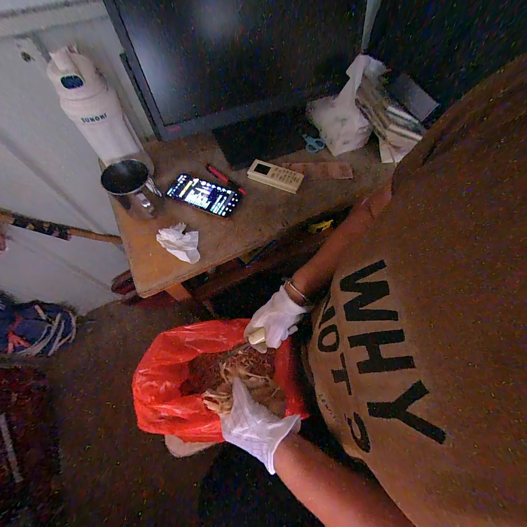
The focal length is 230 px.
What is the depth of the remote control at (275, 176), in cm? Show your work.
Opposite edges: (249, 167), (300, 184)
True size across the line of sight ≈ 12.3 cm
Size in the image = sqrt((300 - 249)^2 + (184 - 167)^2) = 54 px
Distance from the camera = focal length * true size / size in the image = 230 * 12.3 / 54 = 52.4 cm
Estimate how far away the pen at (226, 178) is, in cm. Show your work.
Opposite edges: (205, 165), (245, 193)
True size across the line of sight ≈ 11.3 cm
Size in the image = sqrt((245 - 205)^2 + (193 - 165)^2) = 49 px
Distance from the camera = focal length * true size / size in the image = 230 * 11.3 / 49 = 53.0 cm
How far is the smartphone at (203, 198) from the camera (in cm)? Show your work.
Opposite edges: (171, 183), (236, 206)
True size across the line of sight ≈ 15.4 cm
Size in the image = sqrt((236 - 171)^2 + (206 - 183)^2) = 69 px
Distance from the camera = focal length * true size / size in the image = 230 * 15.4 / 69 = 51.3 cm
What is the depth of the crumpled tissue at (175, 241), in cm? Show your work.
Opposite edges: (156, 239), (198, 239)
True size across the line of sight ≈ 8.3 cm
Size in the image = 198 - 156 = 42 px
Distance from the camera = focal length * true size / size in the image = 230 * 8.3 / 42 = 45.5 cm
